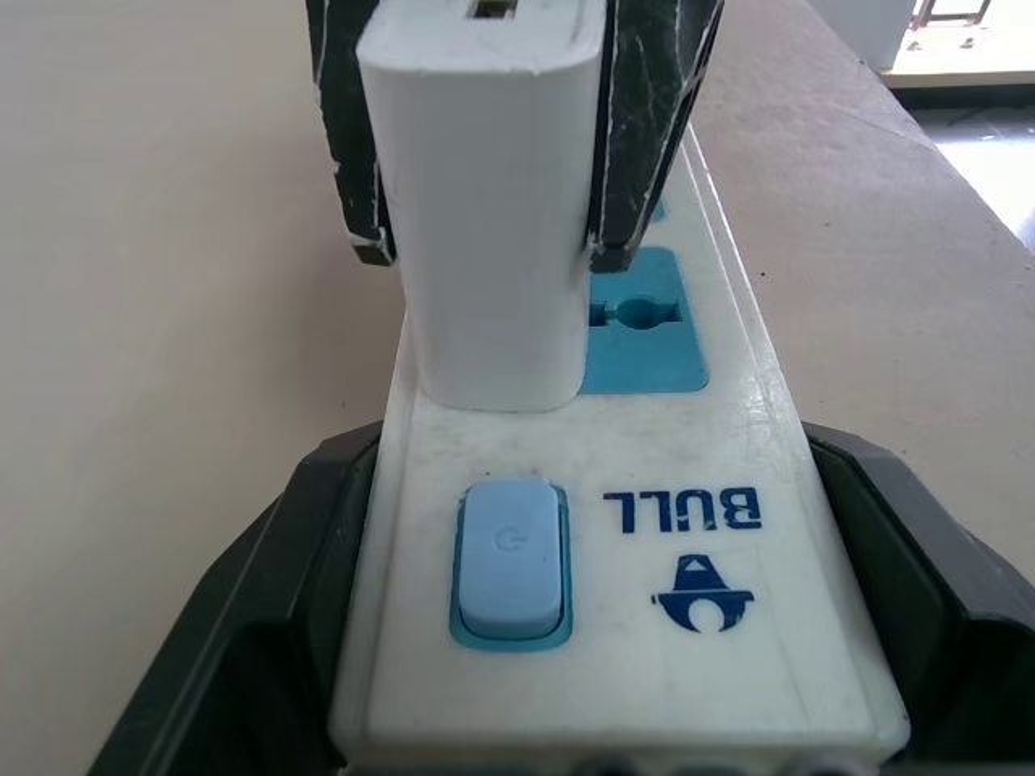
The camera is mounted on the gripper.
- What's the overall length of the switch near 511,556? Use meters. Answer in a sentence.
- Measured end to end, the switch near 511,556 is approximately 0.019 m.
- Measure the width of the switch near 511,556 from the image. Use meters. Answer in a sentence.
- From the image, the width of the switch near 511,556 is estimated at 0.012 m.
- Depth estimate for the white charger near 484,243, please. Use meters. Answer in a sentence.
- Seen from the camera, the white charger near 484,243 lies at a depth of 0.068 m.
